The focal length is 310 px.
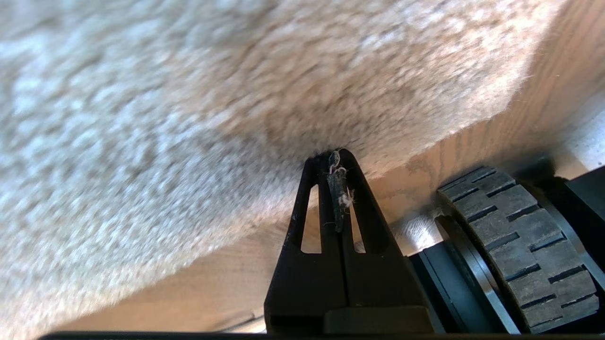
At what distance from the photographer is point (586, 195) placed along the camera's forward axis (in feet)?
0.91
